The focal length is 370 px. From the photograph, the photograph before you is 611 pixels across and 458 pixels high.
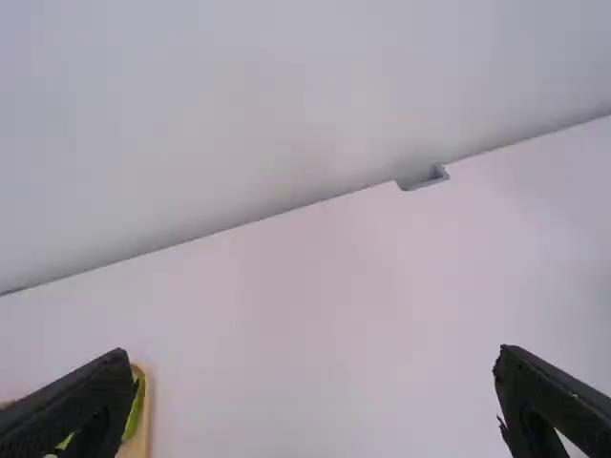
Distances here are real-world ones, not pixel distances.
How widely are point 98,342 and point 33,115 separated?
0.25 metres

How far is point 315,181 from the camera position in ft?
1.69

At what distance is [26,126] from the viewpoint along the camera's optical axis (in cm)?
38.6

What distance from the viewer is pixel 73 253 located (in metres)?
0.50

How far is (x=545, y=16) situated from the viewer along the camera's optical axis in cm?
43.4

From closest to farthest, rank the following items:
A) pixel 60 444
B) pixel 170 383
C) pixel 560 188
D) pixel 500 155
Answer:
pixel 60 444 < pixel 170 383 < pixel 560 188 < pixel 500 155

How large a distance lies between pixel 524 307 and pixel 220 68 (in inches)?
15.17

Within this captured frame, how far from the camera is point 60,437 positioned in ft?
0.23

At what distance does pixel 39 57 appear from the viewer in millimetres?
352

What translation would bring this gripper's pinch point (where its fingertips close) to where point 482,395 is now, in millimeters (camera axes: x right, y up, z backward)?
(134, -95, -199)

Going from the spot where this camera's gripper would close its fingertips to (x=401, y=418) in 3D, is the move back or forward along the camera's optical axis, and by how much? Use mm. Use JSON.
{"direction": "forward", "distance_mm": 198}

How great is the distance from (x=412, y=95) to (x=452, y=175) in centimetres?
11.6

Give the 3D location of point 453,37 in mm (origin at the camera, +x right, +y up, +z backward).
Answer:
(162, 225, -427)

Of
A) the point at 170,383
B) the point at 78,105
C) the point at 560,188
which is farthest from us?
the point at 560,188

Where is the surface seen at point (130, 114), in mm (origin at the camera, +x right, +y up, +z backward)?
(-200, 128, -403)

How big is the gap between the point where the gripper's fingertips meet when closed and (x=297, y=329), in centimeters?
28.2

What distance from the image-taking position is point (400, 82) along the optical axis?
1.472 ft

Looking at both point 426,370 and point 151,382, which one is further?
point 151,382

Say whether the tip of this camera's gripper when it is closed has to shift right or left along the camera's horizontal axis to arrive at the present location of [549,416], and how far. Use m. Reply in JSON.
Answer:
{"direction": "right", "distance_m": 0.047}

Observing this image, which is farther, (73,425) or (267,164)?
(267,164)

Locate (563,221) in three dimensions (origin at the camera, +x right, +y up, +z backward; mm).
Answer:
(271, 12, -401)

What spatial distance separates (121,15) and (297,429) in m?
0.40

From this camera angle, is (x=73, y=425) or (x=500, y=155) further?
(x=500, y=155)

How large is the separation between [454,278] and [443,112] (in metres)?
0.23

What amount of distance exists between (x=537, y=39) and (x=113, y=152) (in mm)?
524

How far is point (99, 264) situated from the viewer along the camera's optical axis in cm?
52.1

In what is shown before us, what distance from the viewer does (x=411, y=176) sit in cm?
54.1
